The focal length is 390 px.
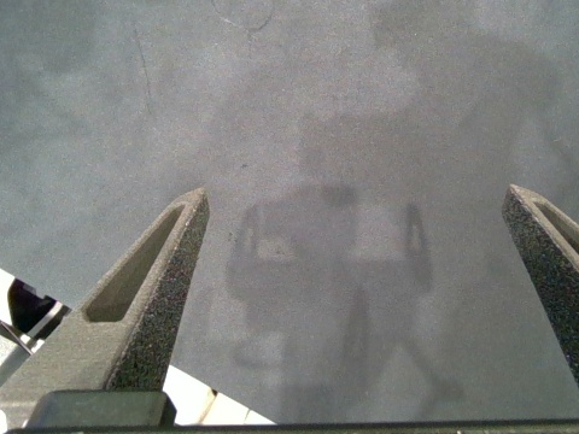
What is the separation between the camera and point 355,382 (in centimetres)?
25.8

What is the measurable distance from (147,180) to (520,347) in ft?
0.88

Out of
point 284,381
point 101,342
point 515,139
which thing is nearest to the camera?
point 101,342

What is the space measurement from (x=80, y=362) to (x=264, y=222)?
0.18 m

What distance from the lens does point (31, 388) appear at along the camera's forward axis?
6.8cm

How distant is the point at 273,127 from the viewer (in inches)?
9.71

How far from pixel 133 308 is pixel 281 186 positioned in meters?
0.17

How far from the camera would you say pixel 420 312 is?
9.86 inches

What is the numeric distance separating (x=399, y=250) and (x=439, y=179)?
5.2 centimetres

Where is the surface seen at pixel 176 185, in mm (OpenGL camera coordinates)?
(-70, 20, -255)

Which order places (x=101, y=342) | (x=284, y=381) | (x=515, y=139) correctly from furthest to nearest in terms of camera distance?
(x=284, y=381)
(x=515, y=139)
(x=101, y=342)

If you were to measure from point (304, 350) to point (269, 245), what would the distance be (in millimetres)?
74

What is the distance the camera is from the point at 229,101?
0.811 feet

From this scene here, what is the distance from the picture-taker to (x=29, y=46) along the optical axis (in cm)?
25.4

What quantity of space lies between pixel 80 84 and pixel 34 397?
23.4 cm

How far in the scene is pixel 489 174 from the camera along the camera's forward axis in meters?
0.24

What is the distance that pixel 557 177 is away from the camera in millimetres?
236

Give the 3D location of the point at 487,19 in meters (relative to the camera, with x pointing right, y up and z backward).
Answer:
(0.122, 0.122, -0.230)

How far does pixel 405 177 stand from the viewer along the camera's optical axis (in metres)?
0.24

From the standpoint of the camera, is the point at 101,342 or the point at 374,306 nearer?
the point at 101,342

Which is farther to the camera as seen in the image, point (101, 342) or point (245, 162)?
point (245, 162)

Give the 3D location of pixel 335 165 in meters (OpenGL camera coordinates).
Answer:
(0.030, 0.032, -0.246)
